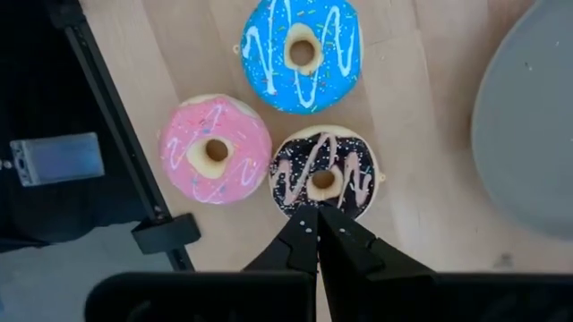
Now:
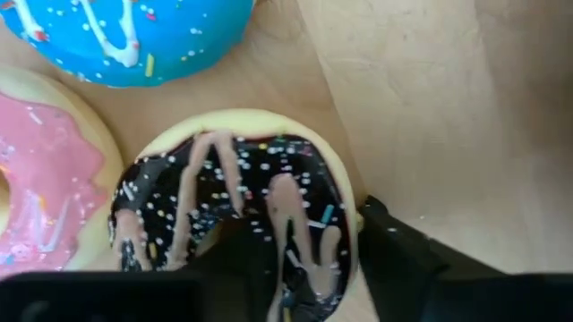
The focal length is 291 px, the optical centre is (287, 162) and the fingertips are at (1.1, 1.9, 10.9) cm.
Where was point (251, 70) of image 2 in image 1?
[341, 110]
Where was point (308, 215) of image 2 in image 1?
[360, 168]
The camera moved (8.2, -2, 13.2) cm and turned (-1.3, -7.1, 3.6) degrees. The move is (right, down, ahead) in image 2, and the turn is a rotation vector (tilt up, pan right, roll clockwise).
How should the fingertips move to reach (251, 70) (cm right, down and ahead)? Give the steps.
In image 1: (341, 110)
Lens distortion: small
Without the rotation = (341, 110) rotated by (1.3, 7.1, -3.6) degrees = (376, 97)
Parallax in x = 376 - 251 = 125 px
Pixels from centre = 376 - 287 = 89 px
Depth = (focal length * move right - pixels from centre * move ahead) / parallax = (291 * 8.2 - 89 * 13.2) / 125 = (2386.2 - 1174.8) / 125 = 1211.4 / 125 = 9.7 cm
Right of the camera = (x - centre x) * depth / focal length = (251 - 287) * 9.7 / 291 = -1.2 cm
Down from the camera = (y - centre y) * depth / focal length = (70 - 162) * 9.7 / 291 = -3.1 cm
Offset = (right, down, depth) - fingertips = (-1.2, -3.1, 9.7) - (1.1, 1.9, 10.9) = (-2.3, -5.0, -1.2) cm
If I closed now, would that point be between the fingertips? no
